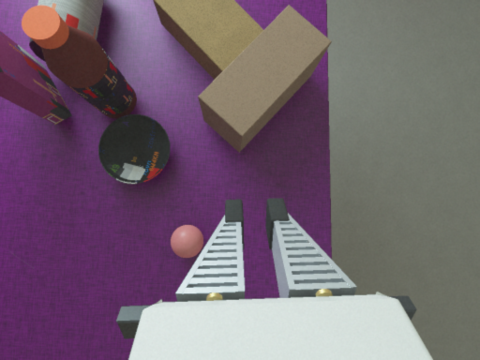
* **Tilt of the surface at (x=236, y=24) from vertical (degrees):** 90
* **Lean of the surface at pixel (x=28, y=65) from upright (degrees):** 0
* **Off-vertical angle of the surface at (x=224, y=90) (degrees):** 90
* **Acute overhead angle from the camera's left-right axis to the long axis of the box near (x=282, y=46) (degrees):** 48
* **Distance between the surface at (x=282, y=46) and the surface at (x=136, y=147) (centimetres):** 22.1
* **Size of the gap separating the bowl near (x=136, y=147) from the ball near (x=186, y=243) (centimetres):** 7.0
